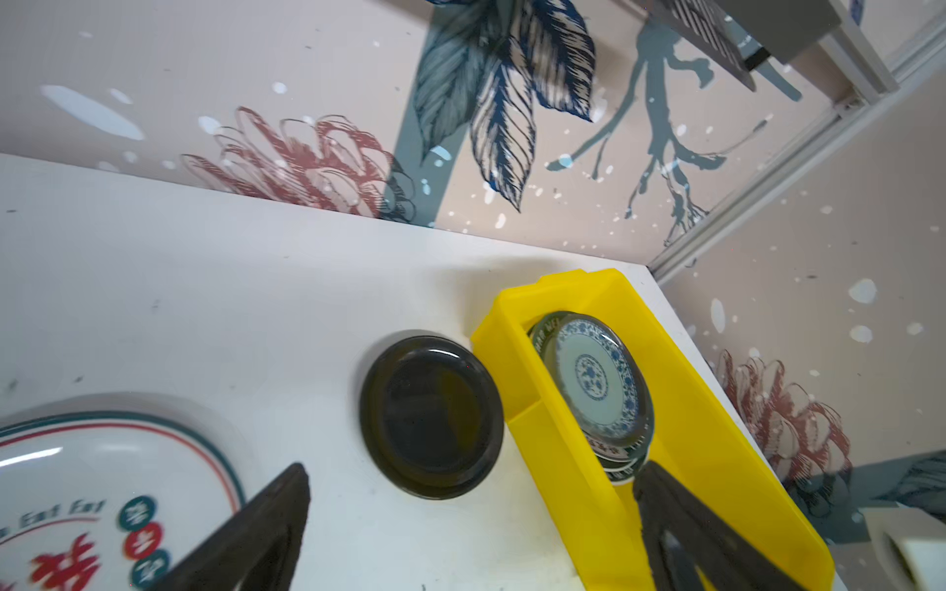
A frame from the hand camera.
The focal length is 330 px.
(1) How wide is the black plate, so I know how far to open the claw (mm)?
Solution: 149 mm.
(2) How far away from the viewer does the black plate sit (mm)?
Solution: 342 mm.
